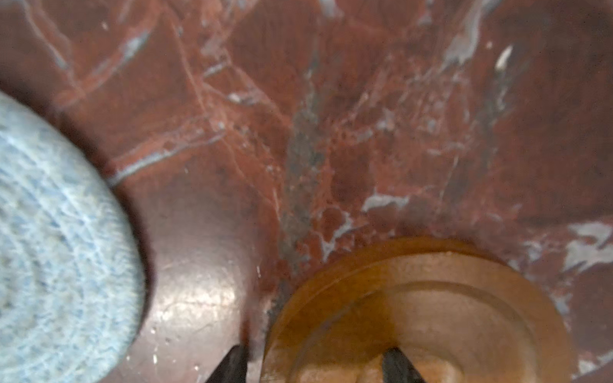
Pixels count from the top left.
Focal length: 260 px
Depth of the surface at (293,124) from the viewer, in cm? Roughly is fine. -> 8 centimeters
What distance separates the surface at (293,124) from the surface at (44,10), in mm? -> 69 millimeters
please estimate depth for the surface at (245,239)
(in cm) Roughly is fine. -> 8 centimeters
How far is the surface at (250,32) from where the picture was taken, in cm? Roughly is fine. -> 7 centimeters
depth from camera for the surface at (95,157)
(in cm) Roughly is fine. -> 8 centimeters
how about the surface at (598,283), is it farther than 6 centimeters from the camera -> Yes
